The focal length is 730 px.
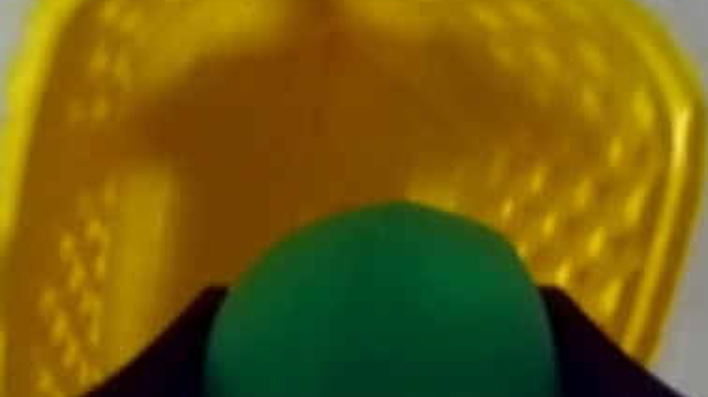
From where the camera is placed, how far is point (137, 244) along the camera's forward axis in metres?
0.251

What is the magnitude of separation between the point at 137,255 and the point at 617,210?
0.535 ft

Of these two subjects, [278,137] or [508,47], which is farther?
[278,137]

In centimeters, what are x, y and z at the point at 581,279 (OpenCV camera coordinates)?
(7.3, 2.7, 22.6)

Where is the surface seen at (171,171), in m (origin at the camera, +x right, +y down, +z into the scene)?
(-0.064, -0.009, 0.248)

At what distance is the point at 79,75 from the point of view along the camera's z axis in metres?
0.168

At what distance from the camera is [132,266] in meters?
0.252

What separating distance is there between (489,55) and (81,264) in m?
0.155

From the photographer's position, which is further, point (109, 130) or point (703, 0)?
point (703, 0)

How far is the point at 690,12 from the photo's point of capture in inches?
10.89

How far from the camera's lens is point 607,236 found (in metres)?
0.217

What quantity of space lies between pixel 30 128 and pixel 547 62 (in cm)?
15.4

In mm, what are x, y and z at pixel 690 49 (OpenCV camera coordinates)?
(142, -62, 281)

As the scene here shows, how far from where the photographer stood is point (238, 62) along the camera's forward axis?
0.244 m

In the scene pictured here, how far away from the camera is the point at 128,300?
0.254m

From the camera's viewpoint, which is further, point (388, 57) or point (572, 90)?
point (388, 57)

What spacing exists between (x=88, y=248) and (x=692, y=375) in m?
0.275

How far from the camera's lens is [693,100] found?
0.579 feet

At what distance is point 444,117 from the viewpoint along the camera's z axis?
0.259 m

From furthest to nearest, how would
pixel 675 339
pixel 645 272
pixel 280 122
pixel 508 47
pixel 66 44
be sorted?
pixel 675 339, pixel 280 122, pixel 508 47, pixel 645 272, pixel 66 44

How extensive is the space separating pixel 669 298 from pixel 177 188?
0.165m

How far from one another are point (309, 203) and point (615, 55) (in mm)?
120

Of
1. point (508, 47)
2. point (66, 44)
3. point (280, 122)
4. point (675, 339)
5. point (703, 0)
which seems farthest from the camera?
point (675, 339)
